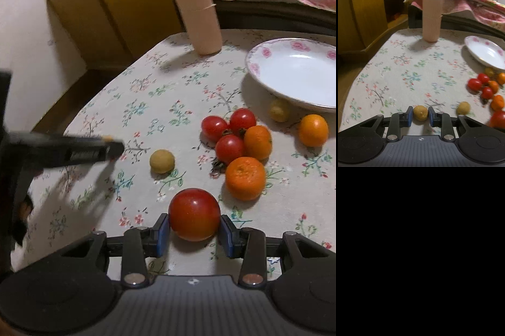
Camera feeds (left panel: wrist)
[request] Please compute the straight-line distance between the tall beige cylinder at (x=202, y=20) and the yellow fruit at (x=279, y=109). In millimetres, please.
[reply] 217
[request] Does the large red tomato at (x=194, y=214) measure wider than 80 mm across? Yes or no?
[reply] No.
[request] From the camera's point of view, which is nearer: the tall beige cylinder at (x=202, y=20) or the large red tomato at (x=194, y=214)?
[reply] large red tomato
